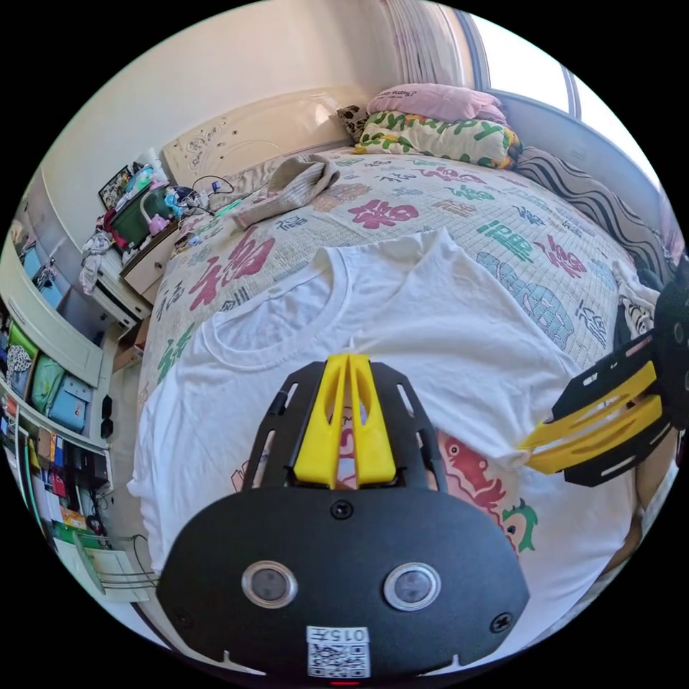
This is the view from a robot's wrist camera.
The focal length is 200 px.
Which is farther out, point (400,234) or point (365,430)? Point (400,234).
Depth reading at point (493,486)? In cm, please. About 12.1 cm.
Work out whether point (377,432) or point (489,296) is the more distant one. Point (489,296).
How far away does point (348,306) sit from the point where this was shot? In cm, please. About 24.3 cm.
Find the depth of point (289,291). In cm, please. About 27.2 cm.
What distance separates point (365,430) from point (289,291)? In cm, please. About 24.4 cm.
